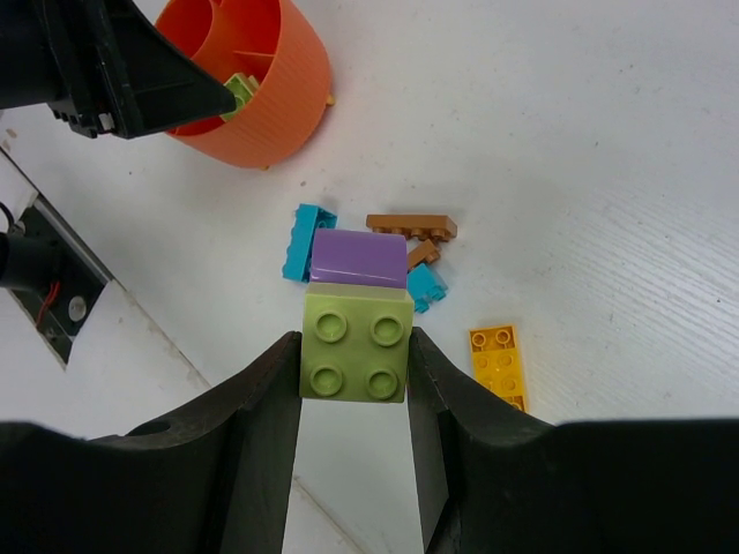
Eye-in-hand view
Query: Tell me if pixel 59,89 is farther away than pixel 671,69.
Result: No
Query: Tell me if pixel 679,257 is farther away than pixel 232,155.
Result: No
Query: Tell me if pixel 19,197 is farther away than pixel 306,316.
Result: Yes
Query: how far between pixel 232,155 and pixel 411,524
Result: 32.2 cm
